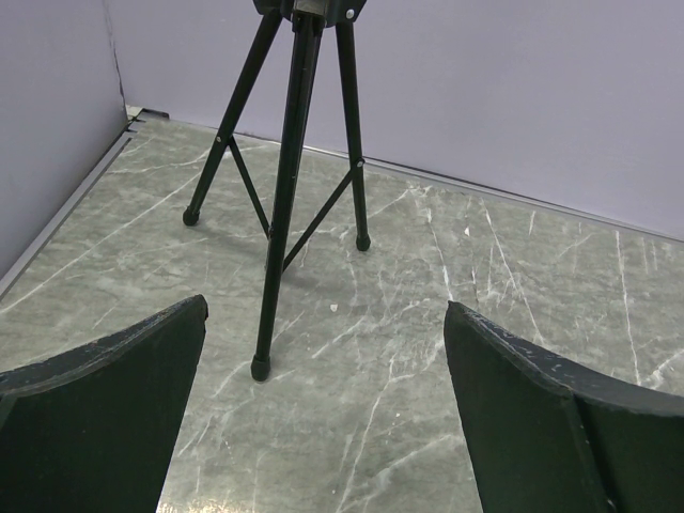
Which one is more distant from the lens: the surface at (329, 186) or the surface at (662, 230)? From the camera's viewpoint, the farther of the surface at (329, 186) and the surface at (662, 230) is the surface at (662, 230).
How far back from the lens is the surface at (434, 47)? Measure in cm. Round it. Along the camera's viewing axis, the surface at (434, 47) is 56 centimetres out.
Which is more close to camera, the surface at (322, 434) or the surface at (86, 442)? Between the surface at (322, 434) and the surface at (86, 442), the lens is nearest to the surface at (86, 442).
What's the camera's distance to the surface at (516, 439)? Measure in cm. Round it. The surface at (516, 439) sits 9 centimetres from the camera.
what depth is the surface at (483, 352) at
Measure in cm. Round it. The z-distance from the camera to the surface at (483, 352) is 11 centimetres.
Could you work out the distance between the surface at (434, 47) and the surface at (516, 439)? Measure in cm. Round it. A string stretched from the surface at (434, 47) to the surface at (516, 439) would measure 58 centimetres.
